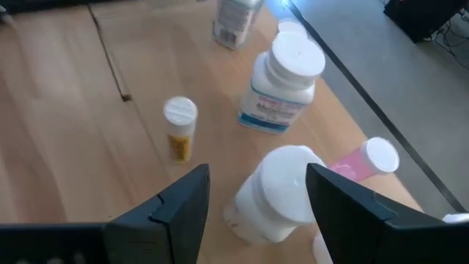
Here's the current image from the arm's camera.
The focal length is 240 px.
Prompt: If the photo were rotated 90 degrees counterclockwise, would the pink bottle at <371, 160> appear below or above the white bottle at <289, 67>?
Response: above

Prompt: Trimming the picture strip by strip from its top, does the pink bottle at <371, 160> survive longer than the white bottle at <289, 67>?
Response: yes

